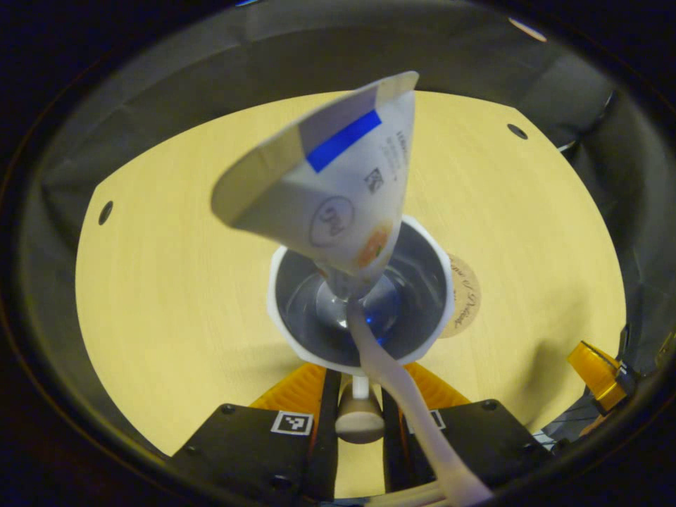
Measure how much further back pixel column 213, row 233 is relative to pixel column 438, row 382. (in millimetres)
189 mm
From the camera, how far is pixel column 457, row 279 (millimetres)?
246 mm
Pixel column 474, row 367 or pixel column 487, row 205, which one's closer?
Pixel column 474, row 367
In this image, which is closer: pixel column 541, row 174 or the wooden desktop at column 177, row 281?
The wooden desktop at column 177, row 281
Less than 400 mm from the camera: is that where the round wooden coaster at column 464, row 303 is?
Yes
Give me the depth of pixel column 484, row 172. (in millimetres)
299 mm
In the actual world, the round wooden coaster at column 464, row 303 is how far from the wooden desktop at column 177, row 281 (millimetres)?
381 mm
